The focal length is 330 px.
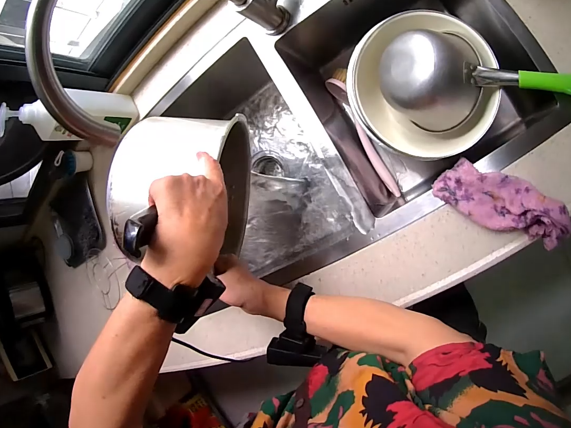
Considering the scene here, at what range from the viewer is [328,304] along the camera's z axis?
0.349m

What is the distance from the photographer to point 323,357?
35.1cm

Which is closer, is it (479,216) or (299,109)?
(479,216)

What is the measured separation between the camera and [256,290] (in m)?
0.390

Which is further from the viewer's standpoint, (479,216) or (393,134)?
(393,134)

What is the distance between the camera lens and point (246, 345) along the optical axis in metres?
0.555

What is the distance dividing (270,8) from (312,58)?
0.210 metres

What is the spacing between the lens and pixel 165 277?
0.253 meters

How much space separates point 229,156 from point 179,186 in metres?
0.318

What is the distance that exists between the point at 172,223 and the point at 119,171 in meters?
0.169

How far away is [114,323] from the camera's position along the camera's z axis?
0.769ft

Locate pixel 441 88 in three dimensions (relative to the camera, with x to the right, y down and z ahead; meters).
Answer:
(0.188, -0.145, 0.334)

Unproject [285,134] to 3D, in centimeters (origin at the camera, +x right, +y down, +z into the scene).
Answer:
(-0.1, -16.7, 66.8)

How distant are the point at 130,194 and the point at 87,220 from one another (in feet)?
1.505

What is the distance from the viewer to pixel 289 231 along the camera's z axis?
0.689 m

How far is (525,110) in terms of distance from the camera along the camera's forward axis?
1.372ft

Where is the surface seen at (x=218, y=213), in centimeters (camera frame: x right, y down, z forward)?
(-6.3, 0.0, 30.2)

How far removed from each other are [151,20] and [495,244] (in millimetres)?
665

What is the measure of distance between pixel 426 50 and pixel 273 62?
23.4 cm

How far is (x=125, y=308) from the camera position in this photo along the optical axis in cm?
23.9
